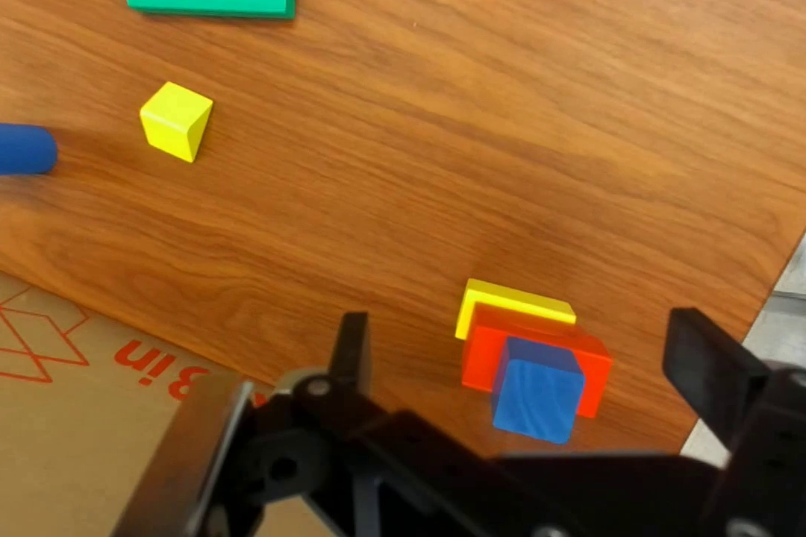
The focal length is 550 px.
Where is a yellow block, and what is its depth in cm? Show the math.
Pixel: (174, 114)
Endpoints: (161, 149), (186, 89)
Size in the image = √((186 − 161)² + (149 − 89)²) = 65 px
Actual size ≈ 3.8 cm
Distance from the camera = focal length × actual size / size in the image = 550 × 3.8 / 65 = 32.2 cm
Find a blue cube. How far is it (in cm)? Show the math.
Pixel: (538, 381)
Endpoints: (526, 434), (549, 345)
Size in the image = √((549 − 526)² + (434 − 345)²) = 92 px
Actual size ≈ 3.7 cm
Distance from the camera = focal length × actual size / size in the image = 550 × 3.7 / 92 = 22.1 cm
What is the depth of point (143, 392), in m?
0.338
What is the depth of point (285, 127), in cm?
31.8
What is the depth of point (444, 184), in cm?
31.4
